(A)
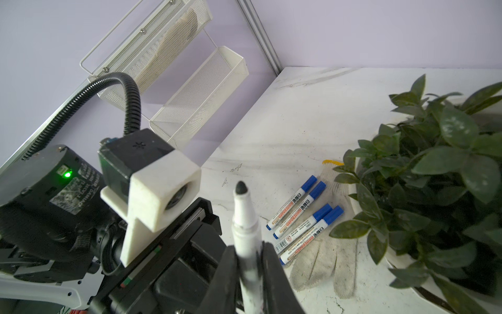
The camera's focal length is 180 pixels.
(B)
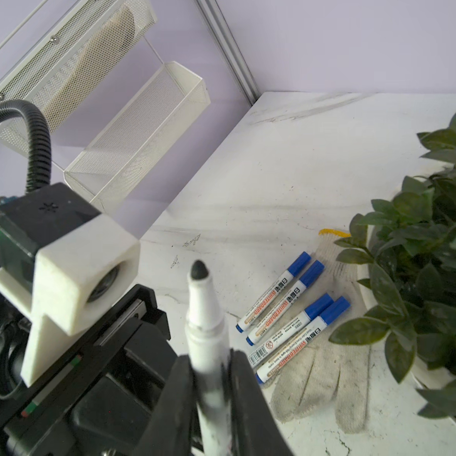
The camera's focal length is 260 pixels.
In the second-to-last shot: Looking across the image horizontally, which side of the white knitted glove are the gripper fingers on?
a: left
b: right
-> a
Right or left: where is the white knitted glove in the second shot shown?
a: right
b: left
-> a
